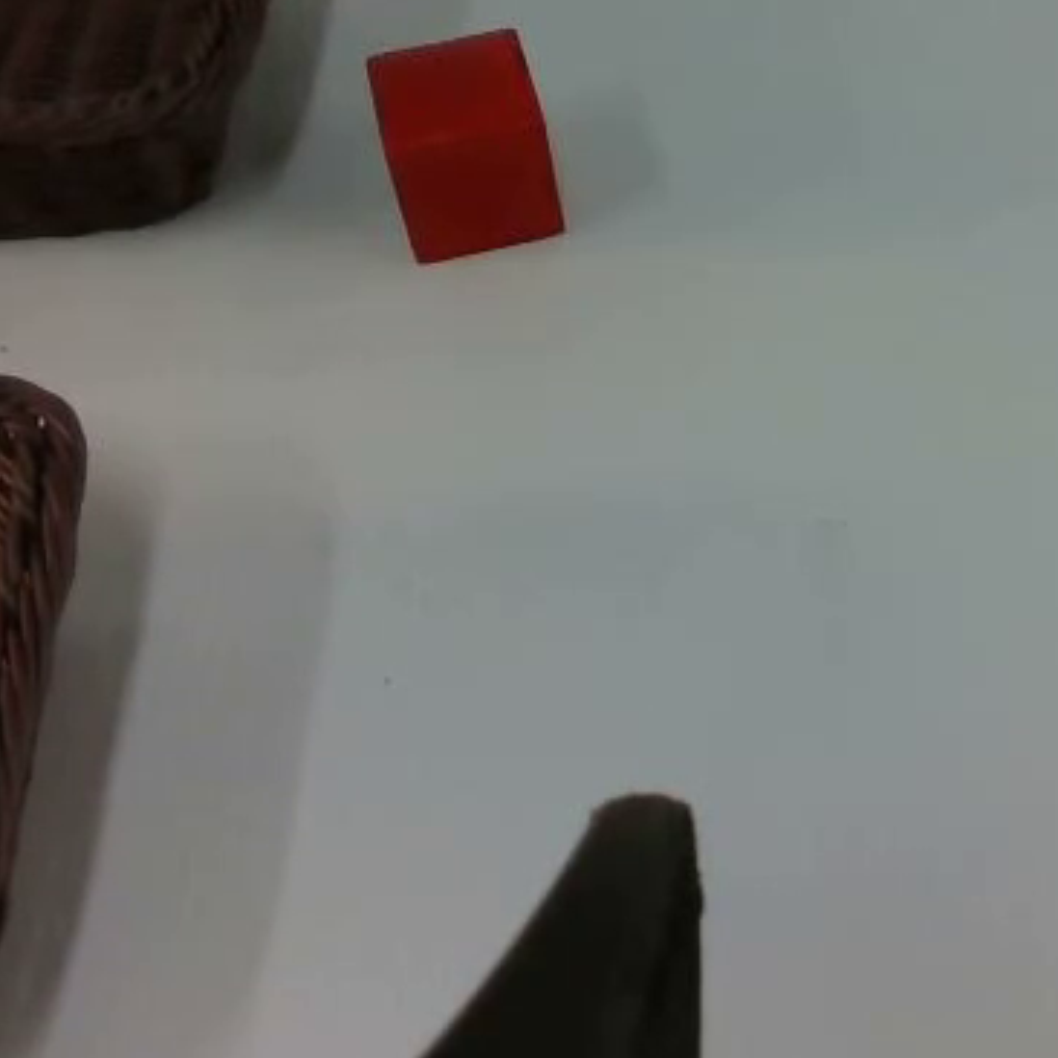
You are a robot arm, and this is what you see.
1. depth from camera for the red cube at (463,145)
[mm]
The camera is 536 millimetres from the red cube at (463,145).
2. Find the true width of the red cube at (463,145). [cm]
Roughly 4.9 centimetres.
